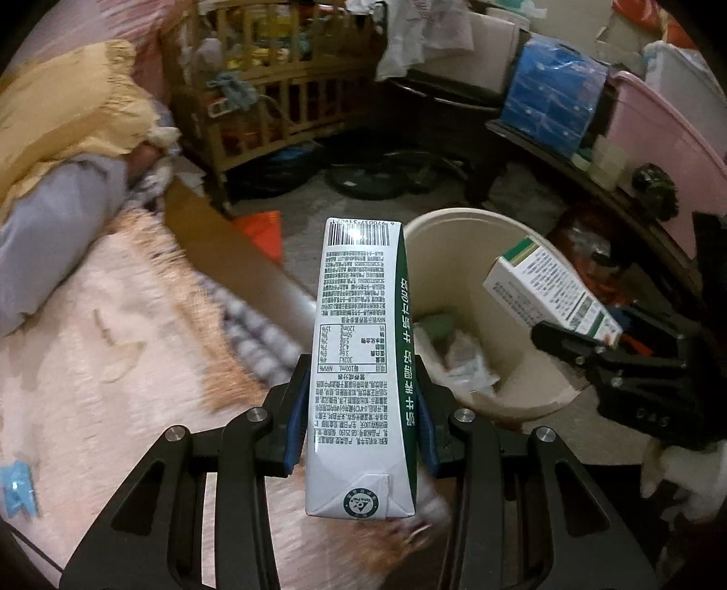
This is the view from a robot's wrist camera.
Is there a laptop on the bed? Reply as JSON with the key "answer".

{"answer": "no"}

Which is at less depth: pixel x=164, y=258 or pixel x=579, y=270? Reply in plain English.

Should be pixel x=164, y=258.

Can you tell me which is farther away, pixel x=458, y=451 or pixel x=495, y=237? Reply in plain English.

That would be pixel x=495, y=237.

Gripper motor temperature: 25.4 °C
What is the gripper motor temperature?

25.4 °C

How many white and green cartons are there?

There are two white and green cartons.

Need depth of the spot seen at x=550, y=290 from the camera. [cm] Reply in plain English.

Somewhere near 14.3cm.

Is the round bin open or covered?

The round bin is open.

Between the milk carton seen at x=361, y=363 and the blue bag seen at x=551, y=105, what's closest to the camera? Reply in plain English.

The closer one is the milk carton.

